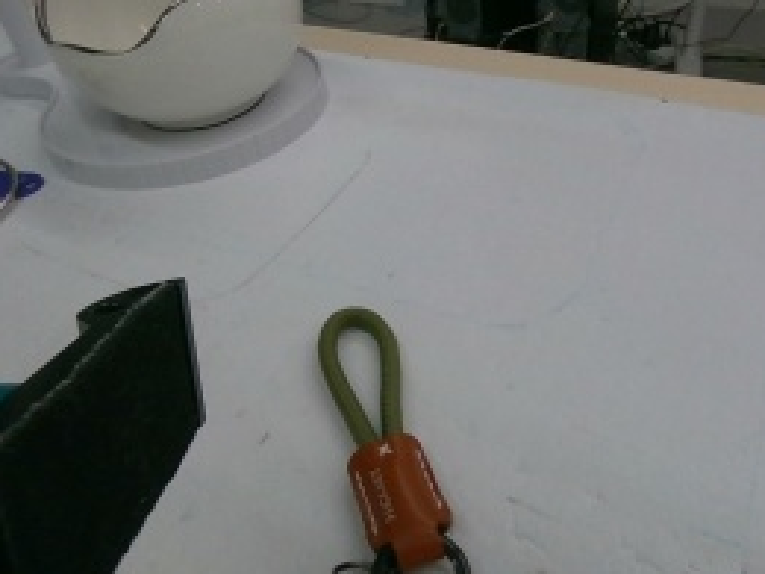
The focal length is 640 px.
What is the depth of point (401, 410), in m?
0.220
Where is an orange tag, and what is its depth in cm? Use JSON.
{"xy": [404, 507], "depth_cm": 17.9}
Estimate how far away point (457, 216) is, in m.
0.300
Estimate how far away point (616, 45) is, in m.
1.871
